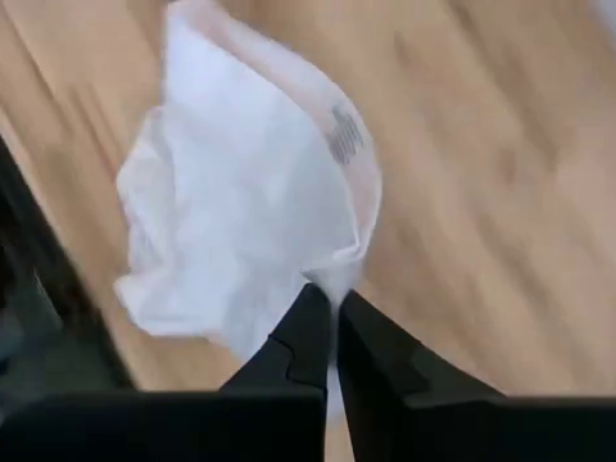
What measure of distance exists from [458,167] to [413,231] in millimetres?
62

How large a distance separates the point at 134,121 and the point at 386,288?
0.785 feet

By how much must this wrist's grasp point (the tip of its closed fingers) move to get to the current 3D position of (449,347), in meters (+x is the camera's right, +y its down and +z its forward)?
(0.102, 0.070, 0.210)

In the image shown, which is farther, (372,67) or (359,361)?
(372,67)

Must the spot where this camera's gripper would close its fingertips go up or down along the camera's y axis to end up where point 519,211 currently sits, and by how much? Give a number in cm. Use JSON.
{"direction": "up", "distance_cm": 3.5}

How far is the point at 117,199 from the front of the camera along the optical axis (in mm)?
322

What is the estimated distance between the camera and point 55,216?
32.0 cm

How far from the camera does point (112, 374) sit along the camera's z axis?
12.26 inches

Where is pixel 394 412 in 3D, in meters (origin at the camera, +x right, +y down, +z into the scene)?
(0.013, 0.027, 0.062)

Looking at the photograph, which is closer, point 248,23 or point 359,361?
point 359,361

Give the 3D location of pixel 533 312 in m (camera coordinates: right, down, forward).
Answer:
(0.172, 0.063, 0.323)

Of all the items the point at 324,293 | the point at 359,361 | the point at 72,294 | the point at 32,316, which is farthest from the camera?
the point at 72,294

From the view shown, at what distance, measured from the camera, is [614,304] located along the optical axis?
32.4cm

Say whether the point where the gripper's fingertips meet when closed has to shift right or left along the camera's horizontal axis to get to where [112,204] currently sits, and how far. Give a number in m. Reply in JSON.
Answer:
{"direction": "left", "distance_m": 0.161}

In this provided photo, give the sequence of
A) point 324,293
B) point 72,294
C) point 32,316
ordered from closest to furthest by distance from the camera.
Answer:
1. point 324,293
2. point 32,316
3. point 72,294

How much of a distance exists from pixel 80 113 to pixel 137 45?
7.2 cm

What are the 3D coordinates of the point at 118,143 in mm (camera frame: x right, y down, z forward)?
(-152, -70, 325)

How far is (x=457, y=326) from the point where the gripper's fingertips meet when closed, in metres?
0.244

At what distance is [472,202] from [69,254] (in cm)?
31.9

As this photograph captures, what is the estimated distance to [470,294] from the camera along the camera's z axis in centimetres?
32.3

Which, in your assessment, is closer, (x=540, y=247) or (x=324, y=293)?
(x=324, y=293)

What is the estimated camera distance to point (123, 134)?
32.5cm

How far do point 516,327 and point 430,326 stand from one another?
0.066m

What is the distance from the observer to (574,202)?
0.329 m

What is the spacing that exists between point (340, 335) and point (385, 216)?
0.801 feet

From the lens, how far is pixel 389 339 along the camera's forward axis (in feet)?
0.251

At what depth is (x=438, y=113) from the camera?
332 mm
